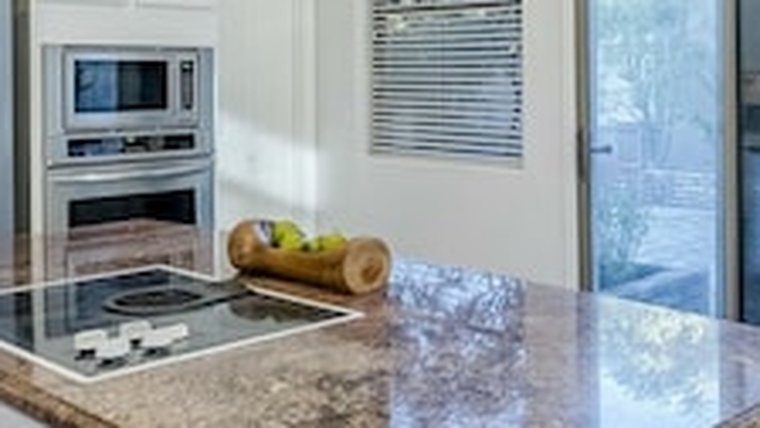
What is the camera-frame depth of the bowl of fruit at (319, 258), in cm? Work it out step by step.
Opposite edges: (226, 242), (391, 271)
Real span across the line of sight ≈ 35.3 cm
Span in the image = √((391 − 226)² + (271 − 242)²) = 168 px
Focal length ≈ 1010 px
Distance from the camera = focal length × real span ÷ span in the image = 1010 × 35.3 ÷ 168 = 212.2 cm
